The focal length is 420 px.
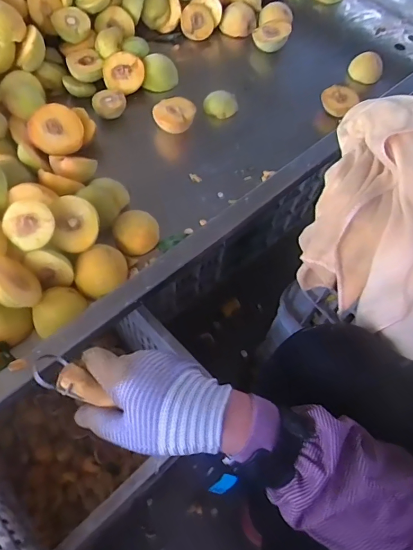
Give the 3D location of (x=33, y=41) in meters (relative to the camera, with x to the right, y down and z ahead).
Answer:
(-0.252, -0.338, 0.610)

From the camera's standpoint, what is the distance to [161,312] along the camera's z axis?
0.863m

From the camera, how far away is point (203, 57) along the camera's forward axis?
0.799 metres

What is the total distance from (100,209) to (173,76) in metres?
0.295

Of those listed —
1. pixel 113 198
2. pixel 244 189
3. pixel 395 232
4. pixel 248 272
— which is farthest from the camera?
pixel 248 272

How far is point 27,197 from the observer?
48.9 centimetres

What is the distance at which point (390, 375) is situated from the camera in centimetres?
52.3

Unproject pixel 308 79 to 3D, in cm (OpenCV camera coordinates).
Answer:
(16.3, -31.4, 69.3)

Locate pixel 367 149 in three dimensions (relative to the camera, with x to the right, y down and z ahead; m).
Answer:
(0.156, -0.122, 0.418)

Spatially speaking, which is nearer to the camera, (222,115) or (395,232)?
(395,232)

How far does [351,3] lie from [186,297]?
666 mm

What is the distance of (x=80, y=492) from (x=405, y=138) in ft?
2.283

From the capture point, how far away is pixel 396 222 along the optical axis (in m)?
0.382

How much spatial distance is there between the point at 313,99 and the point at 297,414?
1.761ft

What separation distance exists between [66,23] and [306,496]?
2.355 feet

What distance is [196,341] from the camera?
0.870 m

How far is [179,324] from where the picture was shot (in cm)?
87.0

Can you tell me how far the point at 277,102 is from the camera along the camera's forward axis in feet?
2.487

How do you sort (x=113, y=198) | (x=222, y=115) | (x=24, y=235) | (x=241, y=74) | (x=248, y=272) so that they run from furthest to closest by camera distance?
(x=248, y=272), (x=241, y=74), (x=222, y=115), (x=113, y=198), (x=24, y=235)

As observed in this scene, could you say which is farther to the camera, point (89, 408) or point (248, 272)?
point (248, 272)

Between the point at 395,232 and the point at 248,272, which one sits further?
the point at 248,272

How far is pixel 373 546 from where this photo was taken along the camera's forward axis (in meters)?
0.313

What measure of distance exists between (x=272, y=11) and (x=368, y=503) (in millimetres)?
798
